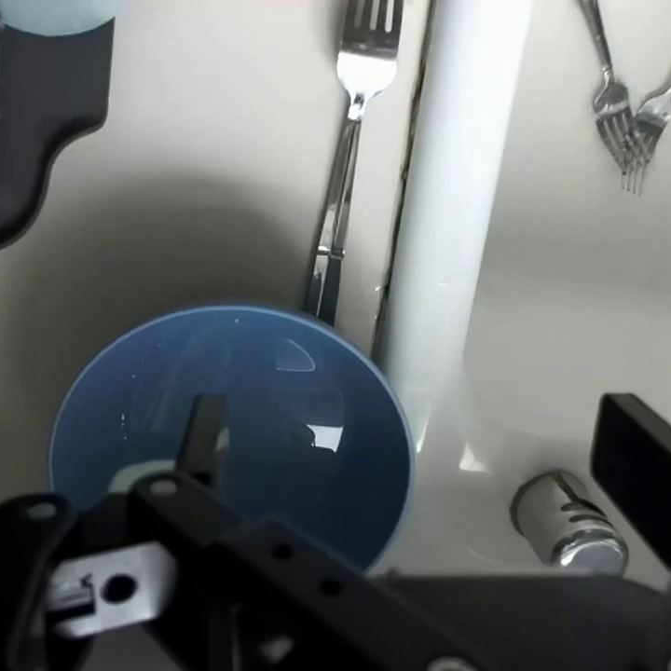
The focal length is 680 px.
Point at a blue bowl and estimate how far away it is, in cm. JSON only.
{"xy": [314, 444], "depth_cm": 37.4}
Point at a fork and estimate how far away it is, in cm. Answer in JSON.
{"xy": [368, 47], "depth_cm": 30.9}
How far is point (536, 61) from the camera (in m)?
0.485
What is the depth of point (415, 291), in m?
0.349
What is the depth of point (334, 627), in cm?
7.7
